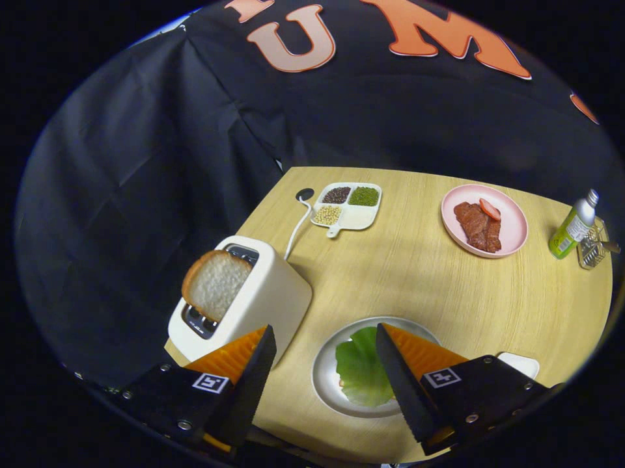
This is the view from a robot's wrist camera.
Question: Depth to the greens located at (361, 370), please. Answer in centimetres. Answer in a sentence.
Answer: The depth is 23.3 centimetres.

Question: Seen from the camera, which is farther off, the grey plate located at (324, 384) or the point at (262, 192)? Tell me briefly.
Answer: Looks like the point at (262, 192).

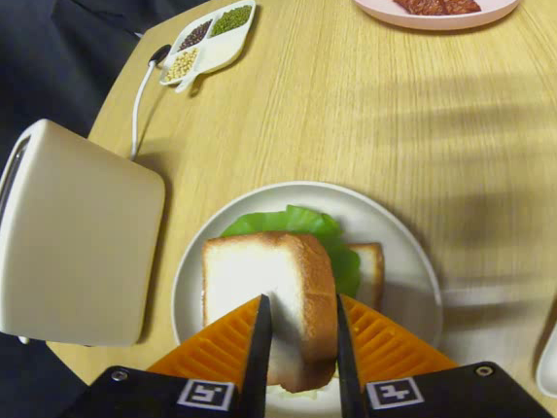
Question: Depth to the point at (216, 255), please. Answer in centimetres. Answer in a sentence.
Answer: The depth is 16.9 centimetres.

Question: Seen from the camera, which is farther off, the toaster located at (75, 238) or the round plate located at (410, 258)? Tell me briefly.
Answer: Looks like the toaster.

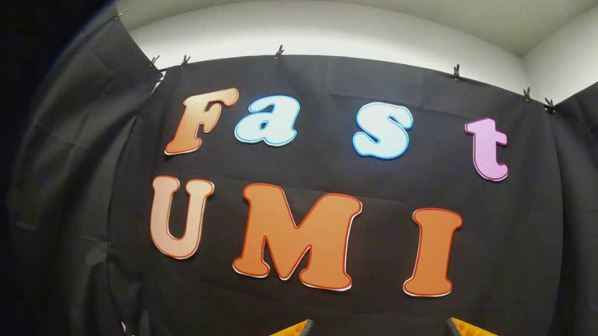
Question: Depth to the point at (350, 189), please. Answer in centimetres. Answer in a sentence.
Answer: The depth is 76.7 centimetres.

Question: Seen from the camera, which is farther off, the point at (489, 150) or the point at (526, 64)? Tell me briefly.
Answer: Looks like the point at (526, 64).

